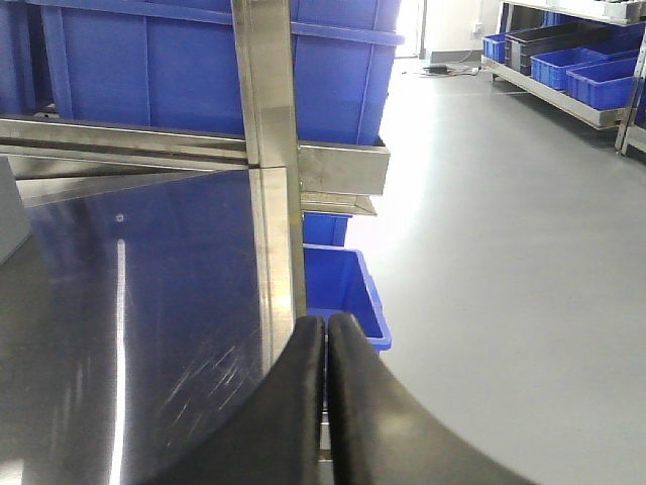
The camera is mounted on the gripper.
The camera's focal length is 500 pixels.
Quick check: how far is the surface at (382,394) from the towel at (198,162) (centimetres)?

Towel not found.

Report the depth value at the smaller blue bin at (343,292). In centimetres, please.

131.0

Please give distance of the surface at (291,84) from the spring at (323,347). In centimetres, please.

No spring in view.

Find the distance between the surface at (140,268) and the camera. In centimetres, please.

43.7

